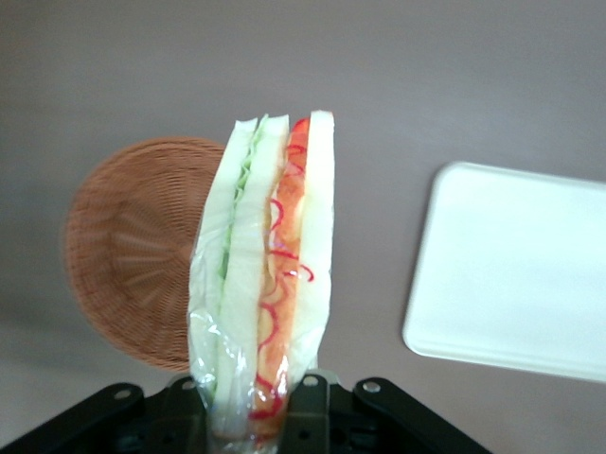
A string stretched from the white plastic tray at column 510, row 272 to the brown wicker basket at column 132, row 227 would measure 50.3 cm.
